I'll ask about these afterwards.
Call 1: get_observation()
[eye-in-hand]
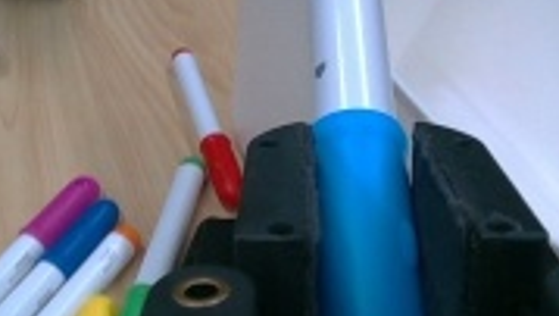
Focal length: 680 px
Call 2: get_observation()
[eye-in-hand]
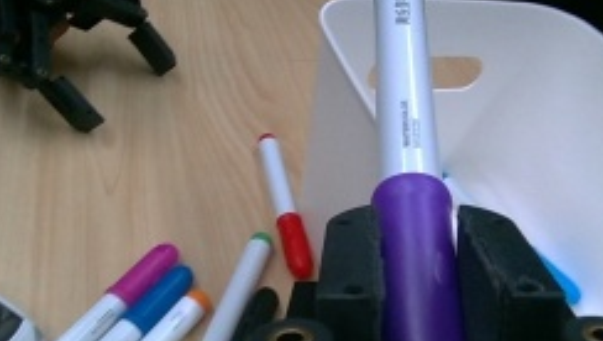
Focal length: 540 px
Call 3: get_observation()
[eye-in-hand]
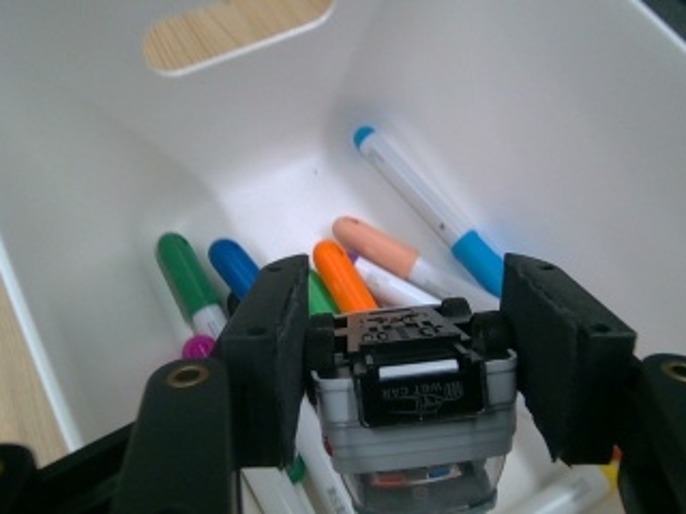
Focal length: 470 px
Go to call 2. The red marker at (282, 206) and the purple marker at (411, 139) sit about 229 millimetres from each other.
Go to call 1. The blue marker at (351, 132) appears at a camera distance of 112 millimetres.
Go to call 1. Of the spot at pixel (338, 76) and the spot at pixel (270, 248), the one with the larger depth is the spot at pixel (338, 76).
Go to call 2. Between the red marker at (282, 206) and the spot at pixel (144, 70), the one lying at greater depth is the spot at pixel (144, 70).
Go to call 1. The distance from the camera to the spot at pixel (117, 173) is 367 millimetres.
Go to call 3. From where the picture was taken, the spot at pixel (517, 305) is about 90 millimetres away.
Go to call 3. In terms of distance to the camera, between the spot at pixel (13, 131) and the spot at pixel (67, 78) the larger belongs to the spot at pixel (67, 78).
